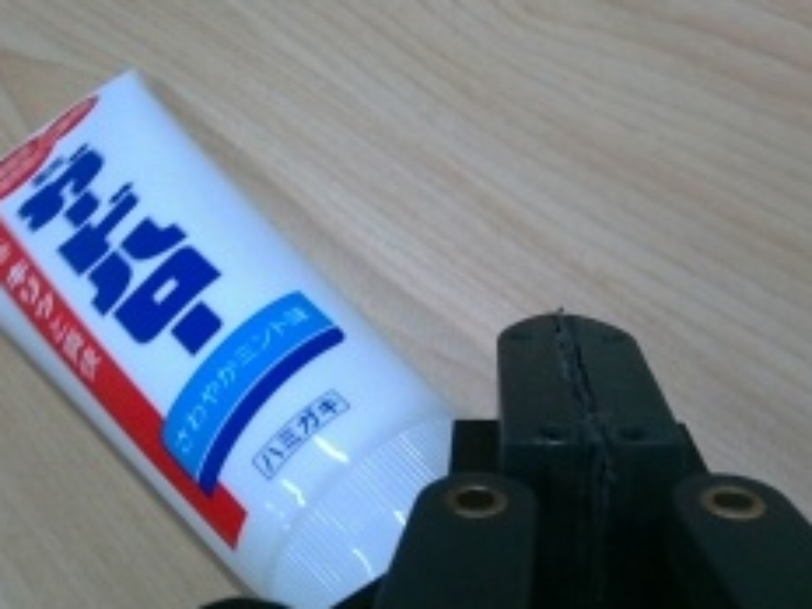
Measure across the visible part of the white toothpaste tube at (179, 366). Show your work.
Real size ≈ 4.6 cm
Opposite edges: (108, 436), (294, 256)
Apparent size = sqrt((294 - 108)^2 + (436 - 256)^2) = 259 px
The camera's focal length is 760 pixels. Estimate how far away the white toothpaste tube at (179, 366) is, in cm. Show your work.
Distance = focal length * real size / apparent size = 760 * 4.6 / 259 = 13.5 cm
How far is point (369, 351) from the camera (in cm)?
13.0
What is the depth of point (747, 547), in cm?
6.4
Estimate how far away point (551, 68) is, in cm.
18.1
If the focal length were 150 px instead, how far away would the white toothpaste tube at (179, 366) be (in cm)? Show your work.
Distance = focal length * real size / apparent size = 150 * 4.6 / 259 = 2.7 cm
